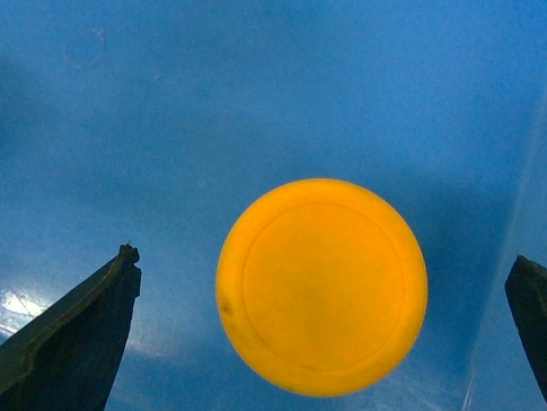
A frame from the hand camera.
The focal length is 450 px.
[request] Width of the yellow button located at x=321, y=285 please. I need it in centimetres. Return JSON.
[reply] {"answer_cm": 3.8}
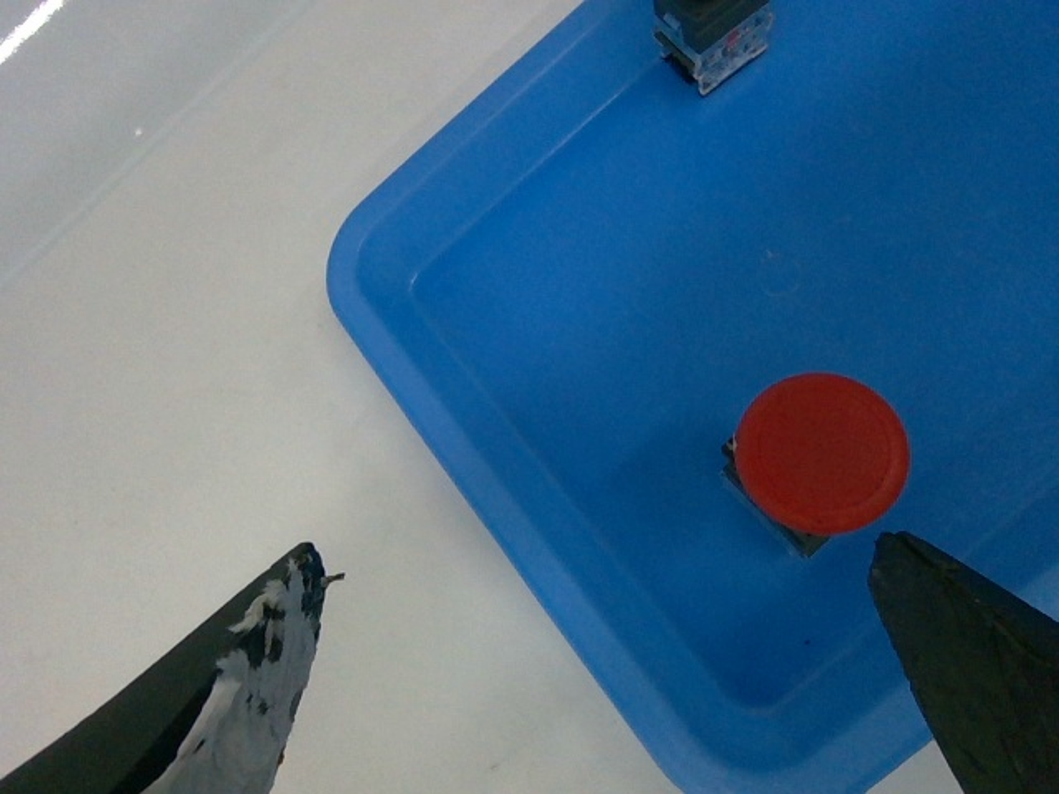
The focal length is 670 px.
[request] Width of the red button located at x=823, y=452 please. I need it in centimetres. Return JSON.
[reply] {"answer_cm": 3.8}
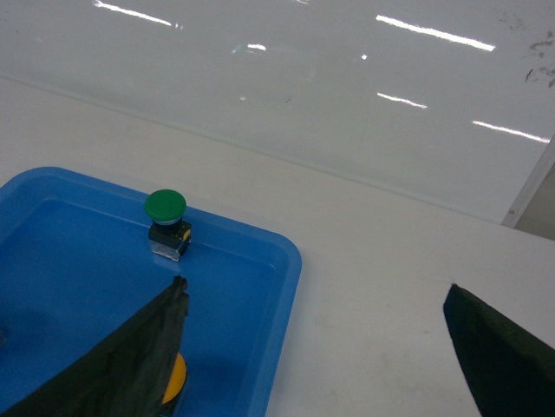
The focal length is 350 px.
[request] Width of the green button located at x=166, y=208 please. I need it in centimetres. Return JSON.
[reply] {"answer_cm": 3.7}
